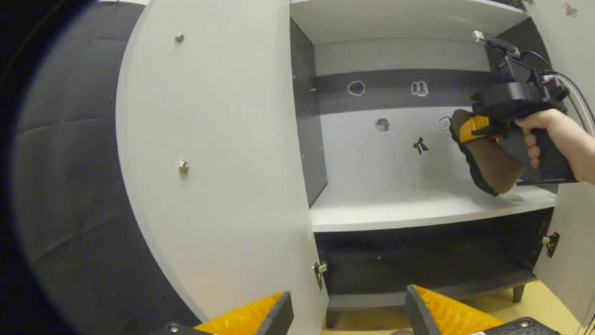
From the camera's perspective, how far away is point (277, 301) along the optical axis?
0.122 m

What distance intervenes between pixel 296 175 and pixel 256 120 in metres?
0.119

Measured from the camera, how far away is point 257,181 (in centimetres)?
21.0

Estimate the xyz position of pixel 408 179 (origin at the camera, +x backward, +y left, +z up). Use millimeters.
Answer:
(-532, -282, -34)

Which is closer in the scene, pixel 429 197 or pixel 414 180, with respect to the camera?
pixel 429 197

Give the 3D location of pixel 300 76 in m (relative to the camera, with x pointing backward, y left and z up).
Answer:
(-0.411, 0.001, 0.199)

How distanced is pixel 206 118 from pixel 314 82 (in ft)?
1.453

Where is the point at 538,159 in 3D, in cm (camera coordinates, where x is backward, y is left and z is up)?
(-15.4, -28.1, 1.8)

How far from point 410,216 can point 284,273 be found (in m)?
0.202

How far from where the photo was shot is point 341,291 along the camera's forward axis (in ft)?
1.288

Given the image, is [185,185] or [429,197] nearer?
[185,185]

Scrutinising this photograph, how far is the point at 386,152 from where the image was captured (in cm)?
54.0

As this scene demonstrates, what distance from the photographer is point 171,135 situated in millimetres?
117

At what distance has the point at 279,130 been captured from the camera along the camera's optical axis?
26.9 centimetres

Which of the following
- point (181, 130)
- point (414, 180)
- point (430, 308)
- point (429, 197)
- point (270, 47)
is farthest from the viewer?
point (414, 180)

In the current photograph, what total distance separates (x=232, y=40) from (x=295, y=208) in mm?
232

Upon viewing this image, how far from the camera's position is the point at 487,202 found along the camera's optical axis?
27.1 cm

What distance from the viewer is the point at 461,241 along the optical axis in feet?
1.471

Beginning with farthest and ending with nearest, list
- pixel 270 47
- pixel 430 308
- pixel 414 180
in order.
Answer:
pixel 414 180
pixel 270 47
pixel 430 308

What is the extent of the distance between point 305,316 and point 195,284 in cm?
22.1

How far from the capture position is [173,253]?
105 mm

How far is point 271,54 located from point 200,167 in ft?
0.644

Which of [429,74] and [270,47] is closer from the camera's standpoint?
[270,47]
